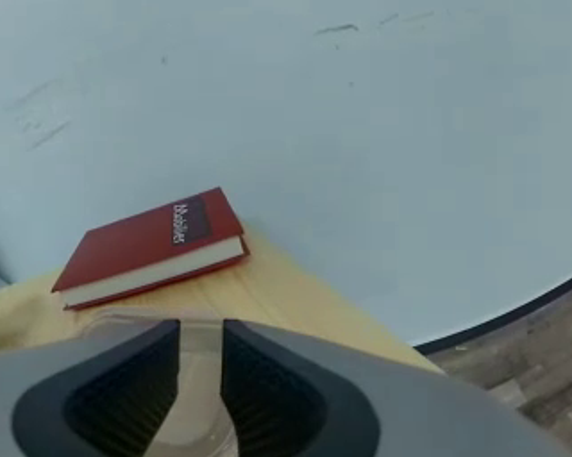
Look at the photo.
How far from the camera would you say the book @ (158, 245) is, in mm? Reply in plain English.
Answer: Looking through the camera, the book @ (158, 245) is about 299 mm away.
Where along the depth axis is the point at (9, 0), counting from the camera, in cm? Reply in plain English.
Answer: Along the camera's viewing axis, the point at (9, 0) is 23.1 cm out.
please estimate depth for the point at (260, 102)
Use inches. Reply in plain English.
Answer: The z-distance from the camera to the point at (260, 102) is 17.2 in.
